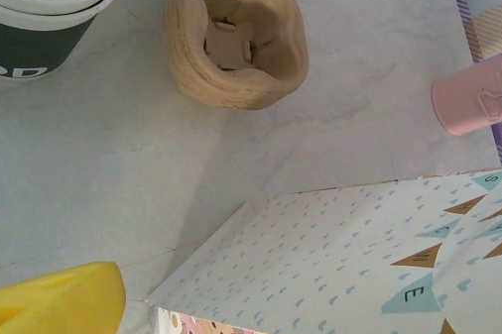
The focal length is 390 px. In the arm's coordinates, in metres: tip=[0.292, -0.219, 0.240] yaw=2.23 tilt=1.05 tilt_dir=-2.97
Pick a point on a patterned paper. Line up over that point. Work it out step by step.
Patterned paper: at (413, 274)
Going straight down, the gripper lands at: (91, 300)
Error right in the image ≈ 0.037 m
Error up in the image ≈ 0.003 m
Image right, in the arm's axes = (cos(yaw), sin(yaw)) = (cos(2.23), sin(2.23)) = (-0.612, 0.790)
Image up, in the arm's axes = (-sin(yaw), cos(yaw)) = (-0.790, -0.612)
Move = error right * image right + error up * image up = 0.037 * (-0.612, 0.790) + 0.003 * (-0.790, -0.612) = (-0.025, 0.027) m
Target = tip + move = (0.292, -0.219) + (-0.025, 0.027) = (0.267, -0.192) m
Distance to move = sqrt((-0.025)^2 + 0.027^2) = 0.037 m
Lined up before the move (within 0.02 m)? 0.037 >= 0.02, so no
